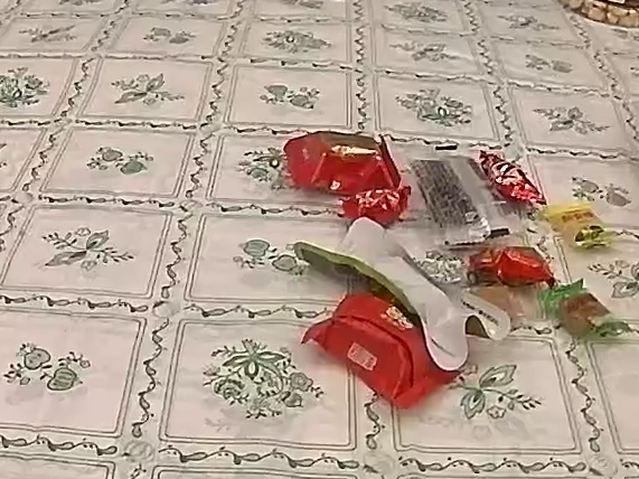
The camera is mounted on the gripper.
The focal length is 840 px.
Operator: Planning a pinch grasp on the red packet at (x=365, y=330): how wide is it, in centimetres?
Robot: 3.5 cm
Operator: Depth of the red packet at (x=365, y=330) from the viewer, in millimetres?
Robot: 380 mm, roughly.
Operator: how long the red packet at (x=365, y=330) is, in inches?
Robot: around 2.3 in
